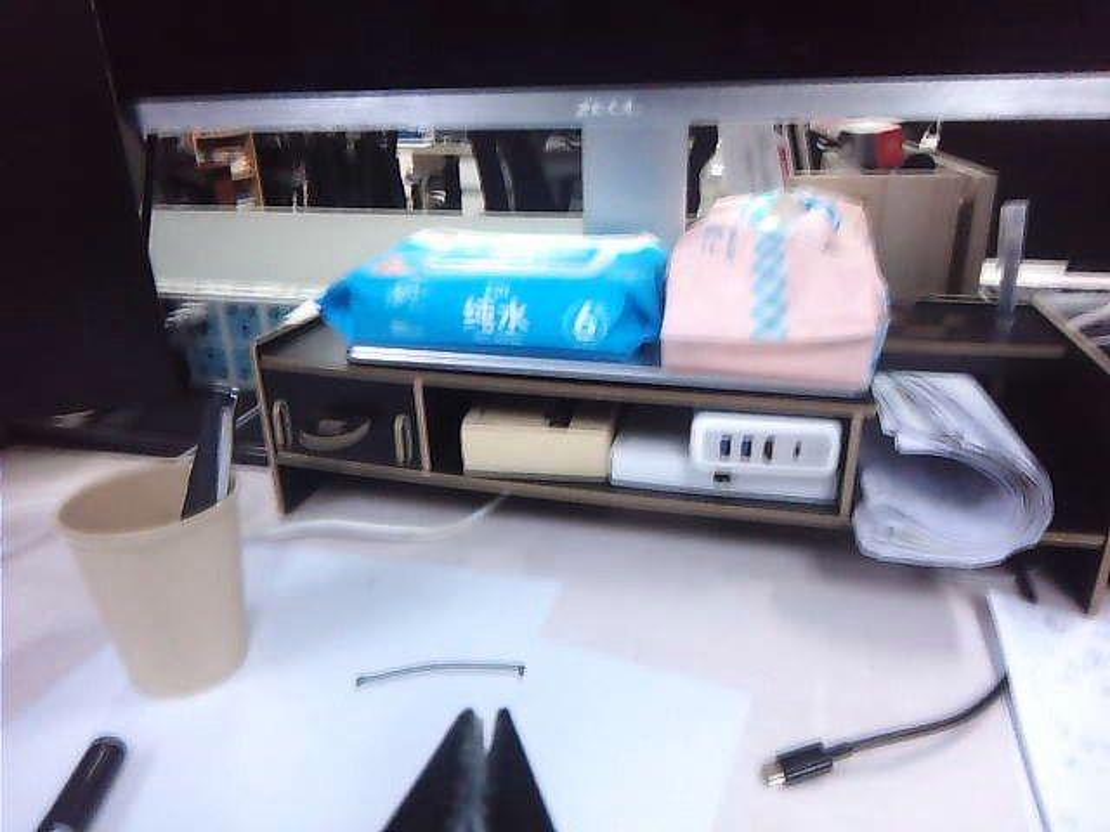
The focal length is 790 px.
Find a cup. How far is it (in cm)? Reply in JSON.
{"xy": [160, 581], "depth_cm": 33.6}
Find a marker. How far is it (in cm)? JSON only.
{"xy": [78, 784], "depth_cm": 30.4}
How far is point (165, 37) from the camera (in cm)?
49.3
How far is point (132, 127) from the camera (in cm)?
51.9
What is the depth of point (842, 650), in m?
0.39
